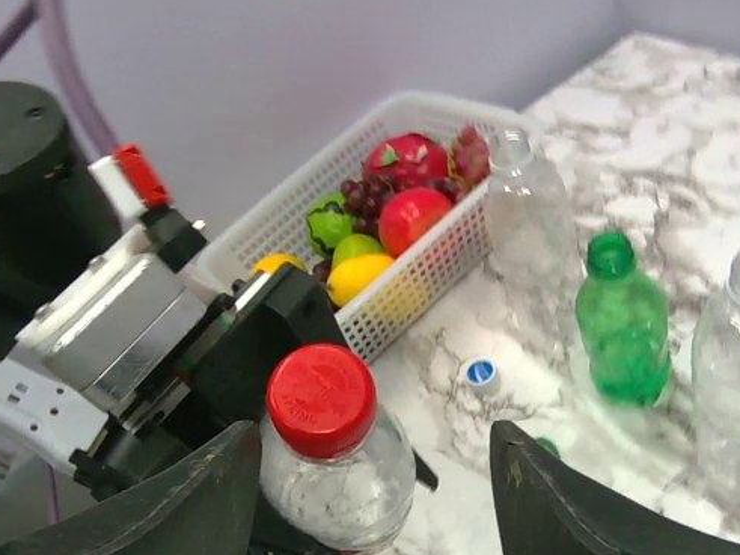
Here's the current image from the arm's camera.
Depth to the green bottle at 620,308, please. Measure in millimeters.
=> About 391 millimeters.
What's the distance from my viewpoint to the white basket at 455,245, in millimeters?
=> The camera is 590 millimeters from the white basket at 455,245.
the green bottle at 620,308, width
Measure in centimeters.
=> My estimate is 5.9 centimeters.
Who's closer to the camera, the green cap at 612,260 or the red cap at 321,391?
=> The red cap is nearer.
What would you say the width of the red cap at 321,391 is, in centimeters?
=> About 3.2 centimeters across.
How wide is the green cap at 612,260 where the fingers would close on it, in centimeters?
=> Around 2.9 centimeters, I'd say.
